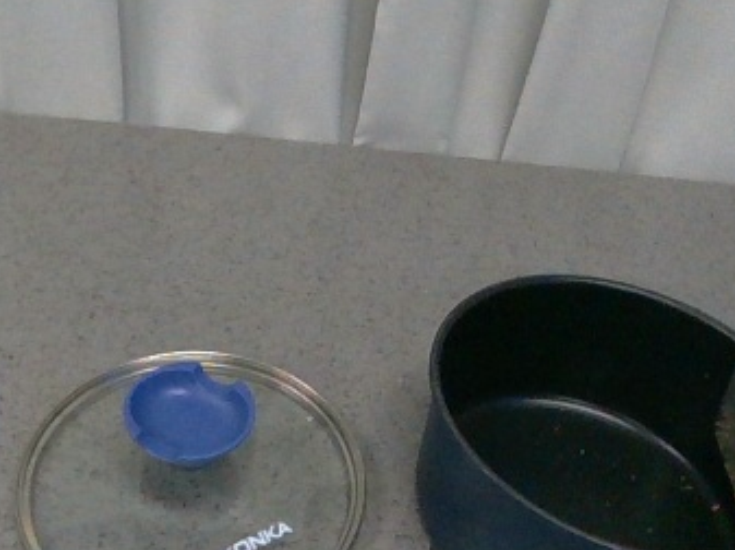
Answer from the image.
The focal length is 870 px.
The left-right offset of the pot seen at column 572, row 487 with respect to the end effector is 144 mm to the right.
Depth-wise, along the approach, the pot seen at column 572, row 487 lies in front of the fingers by 238 mm.
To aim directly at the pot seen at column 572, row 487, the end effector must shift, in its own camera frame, down.
